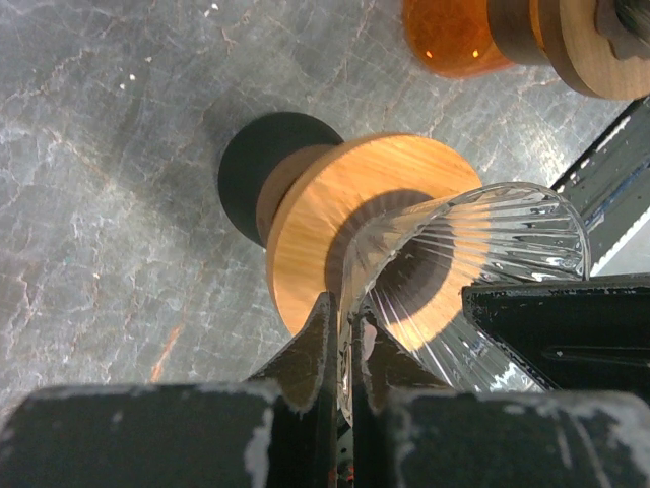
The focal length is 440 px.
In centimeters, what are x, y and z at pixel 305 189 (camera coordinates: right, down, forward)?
(-0.7, -1.9, 15.3)

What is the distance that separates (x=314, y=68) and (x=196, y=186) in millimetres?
106

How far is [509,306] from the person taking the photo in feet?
0.522

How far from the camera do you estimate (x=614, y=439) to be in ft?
0.098

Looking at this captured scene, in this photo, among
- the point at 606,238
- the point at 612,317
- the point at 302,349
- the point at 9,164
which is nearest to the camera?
the point at 302,349

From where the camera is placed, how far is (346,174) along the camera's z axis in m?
0.155

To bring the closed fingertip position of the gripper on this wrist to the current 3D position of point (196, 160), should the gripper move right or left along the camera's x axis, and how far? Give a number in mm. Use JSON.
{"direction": "left", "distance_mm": 86}

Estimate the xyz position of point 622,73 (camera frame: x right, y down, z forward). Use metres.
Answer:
(0.134, -0.077, 0.188)

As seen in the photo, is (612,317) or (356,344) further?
(612,317)

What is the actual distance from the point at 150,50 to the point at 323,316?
0.673 ft

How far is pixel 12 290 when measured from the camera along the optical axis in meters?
0.268

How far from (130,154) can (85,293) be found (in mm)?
93

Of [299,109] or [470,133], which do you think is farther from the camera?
[470,133]

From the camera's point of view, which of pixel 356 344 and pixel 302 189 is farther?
pixel 302 189

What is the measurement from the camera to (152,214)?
27.9 cm

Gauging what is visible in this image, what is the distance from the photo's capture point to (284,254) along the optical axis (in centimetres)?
15.8

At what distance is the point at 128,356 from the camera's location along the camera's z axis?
308 mm

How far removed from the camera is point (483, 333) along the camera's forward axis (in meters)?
0.167

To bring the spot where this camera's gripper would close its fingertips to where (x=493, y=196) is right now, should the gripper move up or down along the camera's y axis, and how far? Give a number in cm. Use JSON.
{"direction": "up", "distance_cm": 3.7}

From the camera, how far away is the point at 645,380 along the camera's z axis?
127 millimetres

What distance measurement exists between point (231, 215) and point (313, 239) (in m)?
0.142

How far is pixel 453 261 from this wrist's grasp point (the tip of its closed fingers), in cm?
6.1

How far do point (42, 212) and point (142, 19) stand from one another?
0.400 ft

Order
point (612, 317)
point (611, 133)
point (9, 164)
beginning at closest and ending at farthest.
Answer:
point (612, 317) < point (9, 164) < point (611, 133)

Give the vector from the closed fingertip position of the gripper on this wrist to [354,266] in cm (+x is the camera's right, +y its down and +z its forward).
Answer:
(0.3, -1.1, 0.1)

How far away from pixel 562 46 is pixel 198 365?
11.79 inches

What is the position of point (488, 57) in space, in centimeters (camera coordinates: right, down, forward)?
(9.4, -10.8, 24.8)
